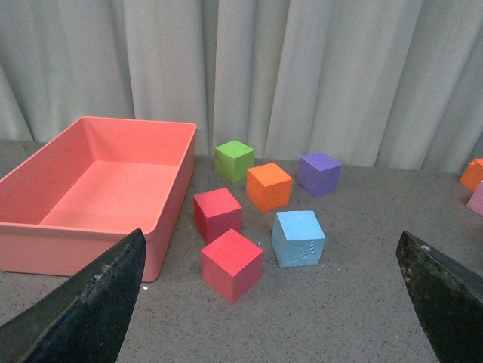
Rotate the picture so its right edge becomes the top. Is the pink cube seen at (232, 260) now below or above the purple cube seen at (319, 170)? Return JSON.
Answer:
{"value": "below"}
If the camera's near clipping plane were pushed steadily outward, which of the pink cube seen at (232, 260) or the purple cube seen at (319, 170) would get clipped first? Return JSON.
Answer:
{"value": "the pink cube"}
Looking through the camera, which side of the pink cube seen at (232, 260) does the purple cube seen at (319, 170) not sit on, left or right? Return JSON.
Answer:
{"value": "left"}
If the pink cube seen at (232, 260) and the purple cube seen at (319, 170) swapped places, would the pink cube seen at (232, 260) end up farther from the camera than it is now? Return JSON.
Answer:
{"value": "yes"}
